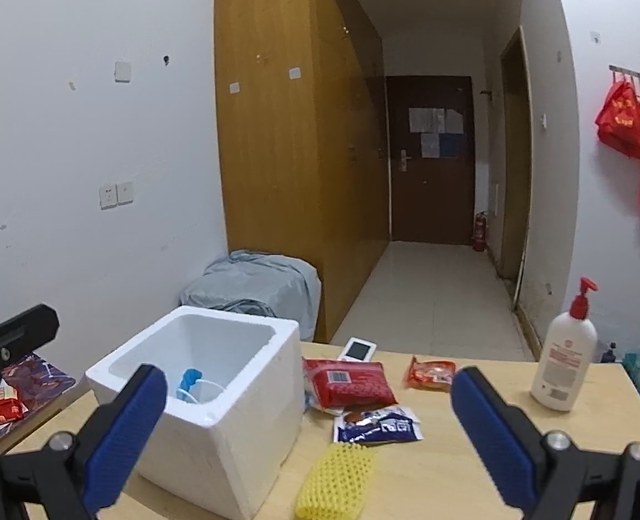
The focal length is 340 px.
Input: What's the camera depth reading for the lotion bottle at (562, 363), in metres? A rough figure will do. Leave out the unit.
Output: 0.4
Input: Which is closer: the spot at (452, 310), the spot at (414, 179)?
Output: spot at (452, 310)
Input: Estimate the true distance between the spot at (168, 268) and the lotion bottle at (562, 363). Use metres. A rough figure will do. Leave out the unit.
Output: 1.6
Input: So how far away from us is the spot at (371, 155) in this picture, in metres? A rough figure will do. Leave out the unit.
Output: 2.9
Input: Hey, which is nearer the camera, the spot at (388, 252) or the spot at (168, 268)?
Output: spot at (168, 268)
